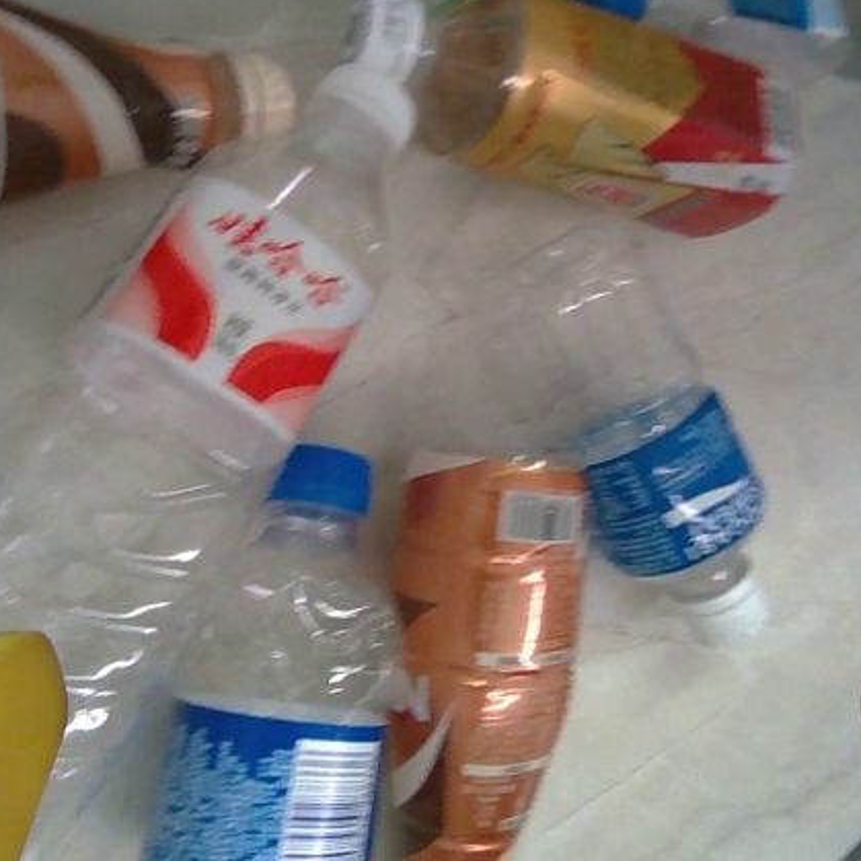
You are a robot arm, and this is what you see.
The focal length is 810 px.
Input: What three-part shift, in the hand's frame, reaches the blue-capped bottle at [284, 697]?
Output: Left: 42 millimetres, down: 83 millimetres and forward: 71 millimetres
Input: If I wanted my jaws lined up with the orange bottle at [485, 635], how far would I slide sideways?
Output: Right: 7 millimetres
Input: If the end effector travels 200 millimetres straight along where it's pointed, does it stop short of the orange bottle at [485, 635]?
Output: No
